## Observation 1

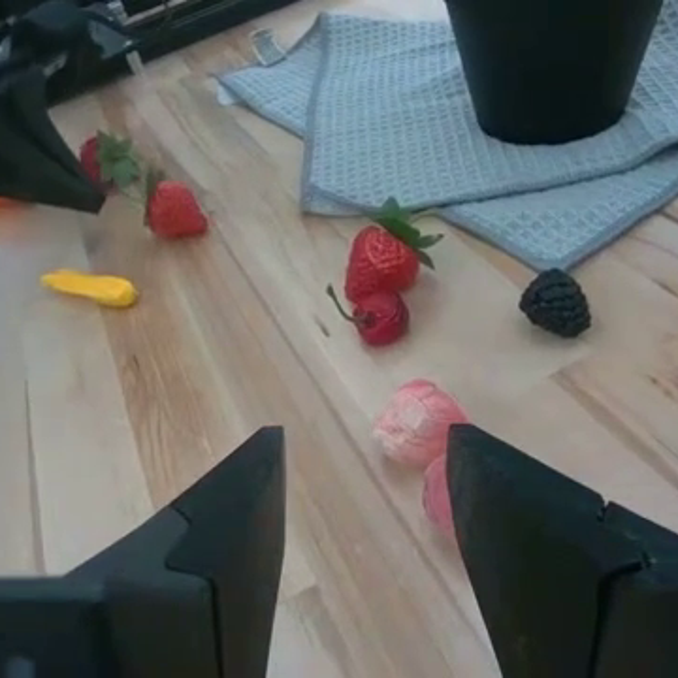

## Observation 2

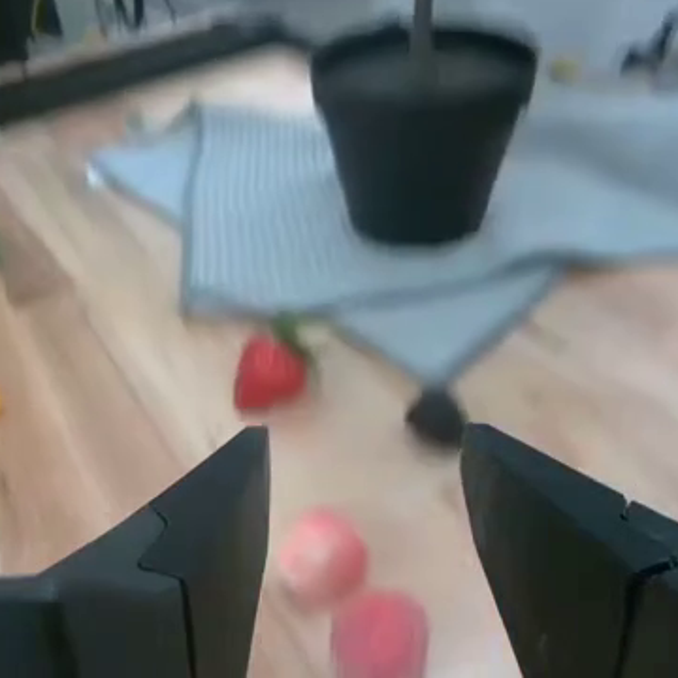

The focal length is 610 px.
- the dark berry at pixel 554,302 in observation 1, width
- 1.1 inches.
